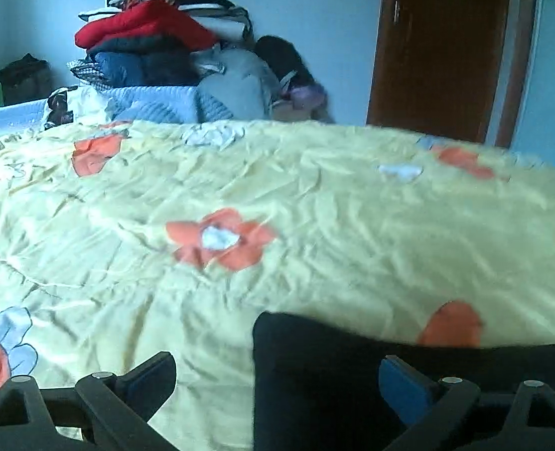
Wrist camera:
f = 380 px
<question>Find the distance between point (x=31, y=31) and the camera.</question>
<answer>Approx. 1.98 m.</answer>
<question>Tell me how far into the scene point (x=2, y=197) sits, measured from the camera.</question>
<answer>Approx. 0.38 m.</answer>
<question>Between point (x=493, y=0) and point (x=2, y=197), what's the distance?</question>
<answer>Approx. 2.65 m.</answer>
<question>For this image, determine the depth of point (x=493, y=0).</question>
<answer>Approx. 1.78 m.</answer>
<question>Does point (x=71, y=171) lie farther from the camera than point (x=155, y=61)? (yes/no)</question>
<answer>No.</answer>
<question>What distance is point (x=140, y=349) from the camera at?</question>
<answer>Approx. 0.21 m.</answer>
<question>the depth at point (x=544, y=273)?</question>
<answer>Approx. 0.30 m.</answer>
